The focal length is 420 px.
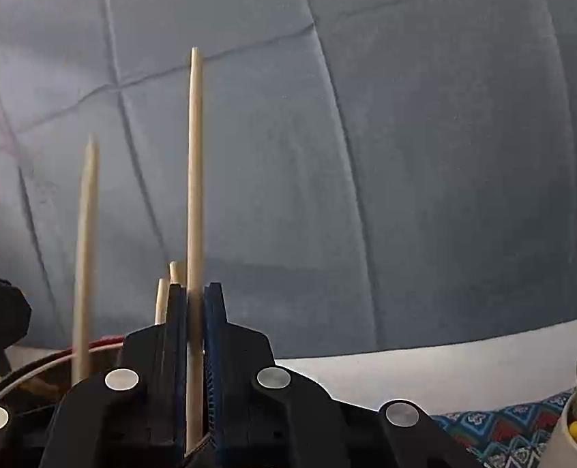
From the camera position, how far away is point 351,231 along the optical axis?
0.368 m

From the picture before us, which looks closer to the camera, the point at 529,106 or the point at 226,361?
the point at 226,361

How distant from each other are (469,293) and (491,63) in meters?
0.196

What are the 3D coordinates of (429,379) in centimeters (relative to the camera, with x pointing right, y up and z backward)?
(14.5, -14.3, -38.5)

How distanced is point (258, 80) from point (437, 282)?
23.9 centimetres

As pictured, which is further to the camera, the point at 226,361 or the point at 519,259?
the point at 519,259

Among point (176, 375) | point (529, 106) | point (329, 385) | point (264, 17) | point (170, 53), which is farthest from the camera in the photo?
point (329, 385)

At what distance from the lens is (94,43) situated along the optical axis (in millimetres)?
376

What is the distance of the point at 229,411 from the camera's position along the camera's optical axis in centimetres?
7.7

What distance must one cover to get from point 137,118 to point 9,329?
329 mm

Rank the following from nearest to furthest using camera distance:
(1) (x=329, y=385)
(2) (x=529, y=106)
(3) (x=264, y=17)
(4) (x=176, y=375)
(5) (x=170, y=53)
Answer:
1. (4) (x=176, y=375)
2. (2) (x=529, y=106)
3. (3) (x=264, y=17)
4. (5) (x=170, y=53)
5. (1) (x=329, y=385)

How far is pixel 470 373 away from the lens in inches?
14.69

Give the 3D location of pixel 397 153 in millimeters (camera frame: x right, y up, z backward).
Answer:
(93, 64, -339)

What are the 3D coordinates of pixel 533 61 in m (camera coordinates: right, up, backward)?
(0.215, 0.132, -0.288)

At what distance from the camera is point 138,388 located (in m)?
0.074

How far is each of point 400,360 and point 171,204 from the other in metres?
0.276

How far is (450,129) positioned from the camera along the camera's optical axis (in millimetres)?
323

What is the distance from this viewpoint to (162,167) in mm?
394

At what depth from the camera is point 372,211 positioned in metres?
0.358

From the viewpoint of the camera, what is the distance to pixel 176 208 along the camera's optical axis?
0.404 meters

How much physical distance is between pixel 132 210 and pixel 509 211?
368 mm

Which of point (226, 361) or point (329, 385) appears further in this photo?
point (329, 385)

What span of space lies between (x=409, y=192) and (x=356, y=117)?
7.7 cm
